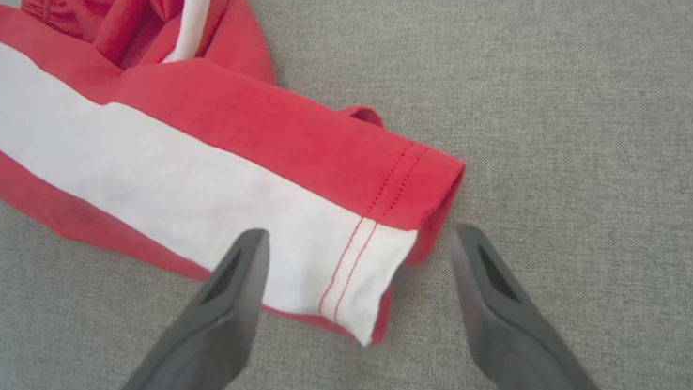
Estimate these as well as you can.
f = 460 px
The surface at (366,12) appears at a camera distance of 235 mm.
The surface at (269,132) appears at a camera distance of 163 mm.
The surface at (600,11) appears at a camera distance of 195 mm.
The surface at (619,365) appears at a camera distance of 131 mm.
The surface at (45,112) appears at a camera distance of 196 mm.
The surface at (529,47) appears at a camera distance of 196 mm.
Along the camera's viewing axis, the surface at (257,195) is 156 mm out.
